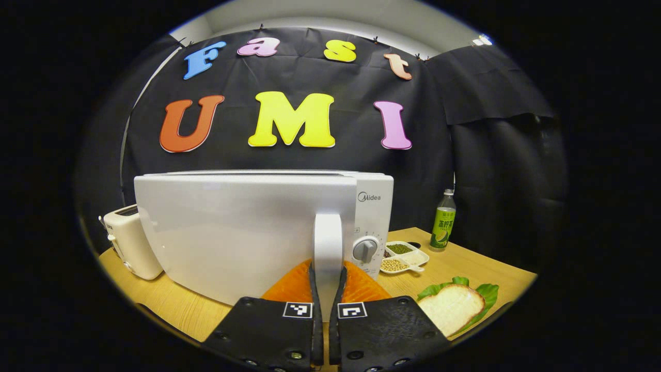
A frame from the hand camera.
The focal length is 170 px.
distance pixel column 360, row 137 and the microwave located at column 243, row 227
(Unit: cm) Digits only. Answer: 62.7
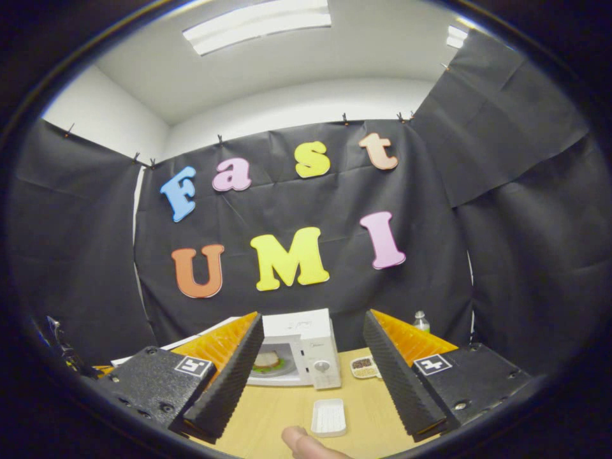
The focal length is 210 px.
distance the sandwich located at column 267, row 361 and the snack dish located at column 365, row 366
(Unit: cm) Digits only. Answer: 35.1
